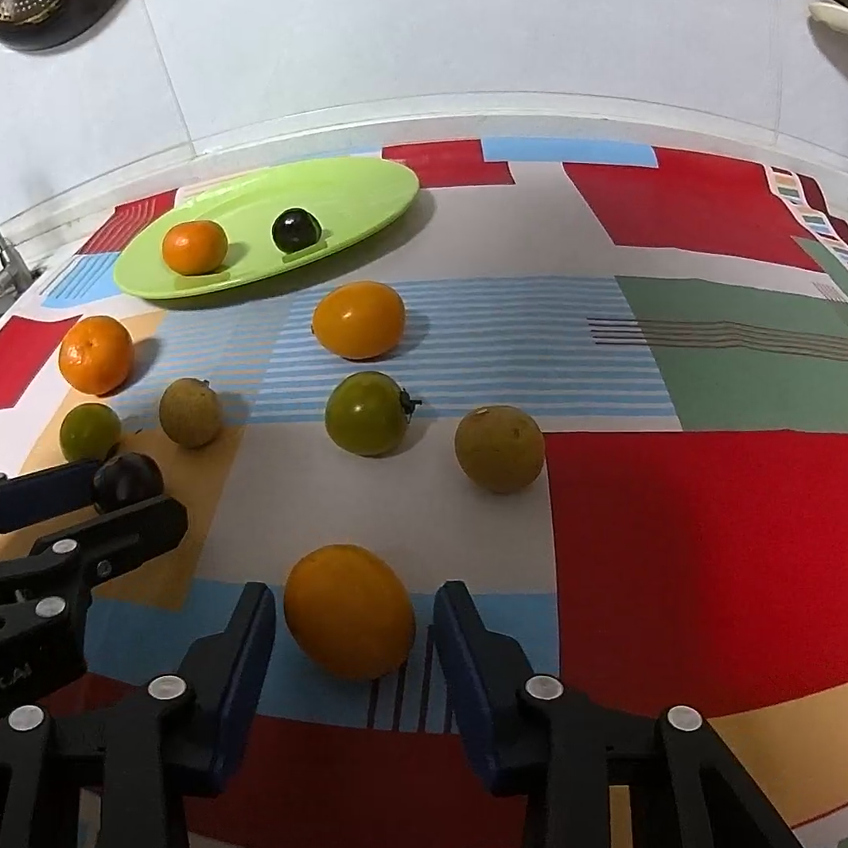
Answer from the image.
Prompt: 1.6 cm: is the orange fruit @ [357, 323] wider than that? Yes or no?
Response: Yes

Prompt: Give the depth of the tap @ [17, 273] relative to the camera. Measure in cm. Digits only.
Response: 41.8

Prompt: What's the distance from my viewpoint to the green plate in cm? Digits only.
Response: 31.1

